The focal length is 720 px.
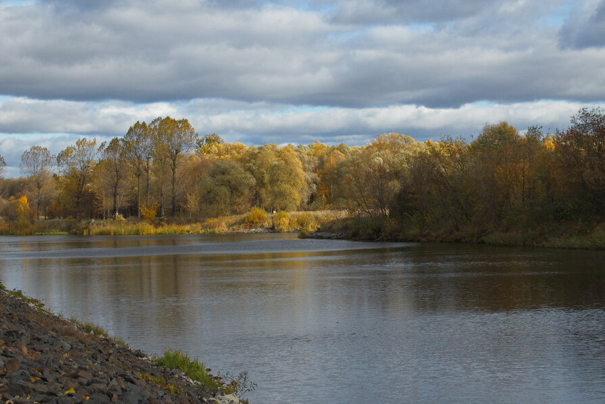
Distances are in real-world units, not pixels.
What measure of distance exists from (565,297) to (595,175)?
28277mm

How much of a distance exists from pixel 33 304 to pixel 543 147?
153 ft

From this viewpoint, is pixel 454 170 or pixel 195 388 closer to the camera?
pixel 195 388

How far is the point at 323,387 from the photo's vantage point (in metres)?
12.8

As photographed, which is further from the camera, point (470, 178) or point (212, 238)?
point (212, 238)

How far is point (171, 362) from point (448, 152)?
54758mm

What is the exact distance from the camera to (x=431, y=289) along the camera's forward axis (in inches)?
1070

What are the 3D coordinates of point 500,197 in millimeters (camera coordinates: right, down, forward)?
(15708, -375, 56815)

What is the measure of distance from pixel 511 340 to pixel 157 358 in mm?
8194

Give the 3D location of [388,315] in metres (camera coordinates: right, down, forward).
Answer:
(2.52, 3.30, 21.00)

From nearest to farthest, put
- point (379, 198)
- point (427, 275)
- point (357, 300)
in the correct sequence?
point (357, 300), point (427, 275), point (379, 198)

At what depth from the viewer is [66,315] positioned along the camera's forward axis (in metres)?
21.1

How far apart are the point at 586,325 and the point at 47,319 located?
13167mm

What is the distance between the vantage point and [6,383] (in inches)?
284

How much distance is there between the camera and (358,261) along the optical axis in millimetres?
42409

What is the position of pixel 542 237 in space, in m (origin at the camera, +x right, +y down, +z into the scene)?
(17.39, 2.56, 52.02)

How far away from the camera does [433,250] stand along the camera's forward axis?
1988 inches

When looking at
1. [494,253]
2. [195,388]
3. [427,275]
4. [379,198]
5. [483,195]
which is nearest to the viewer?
[195,388]

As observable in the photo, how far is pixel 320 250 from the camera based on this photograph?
2154 inches

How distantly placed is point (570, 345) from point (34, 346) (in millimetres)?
11403

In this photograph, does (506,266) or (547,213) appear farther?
(547,213)

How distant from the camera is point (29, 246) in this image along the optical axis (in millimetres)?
64326

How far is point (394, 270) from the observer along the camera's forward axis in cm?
3567
